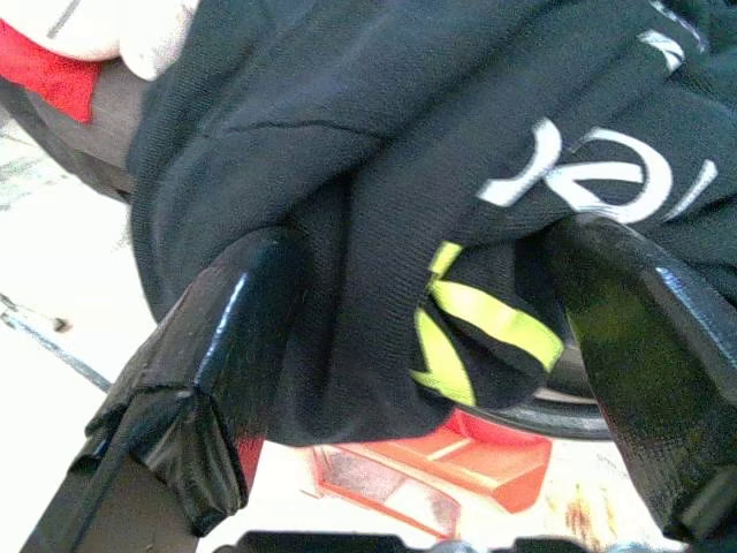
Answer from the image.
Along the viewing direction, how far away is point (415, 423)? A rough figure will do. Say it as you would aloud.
one hundred ten millimetres
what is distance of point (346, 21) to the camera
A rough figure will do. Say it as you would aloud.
ninety-nine millimetres
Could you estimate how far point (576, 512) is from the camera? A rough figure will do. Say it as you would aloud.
six hundred seventy-eight millimetres
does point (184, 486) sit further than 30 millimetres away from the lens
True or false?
true
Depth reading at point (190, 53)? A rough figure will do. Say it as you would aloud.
one hundred twenty-four millimetres
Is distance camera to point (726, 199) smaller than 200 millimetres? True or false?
true
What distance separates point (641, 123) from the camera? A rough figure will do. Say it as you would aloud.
ninety-eight millimetres
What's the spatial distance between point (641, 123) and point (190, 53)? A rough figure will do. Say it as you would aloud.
one hundred twelve millimetres
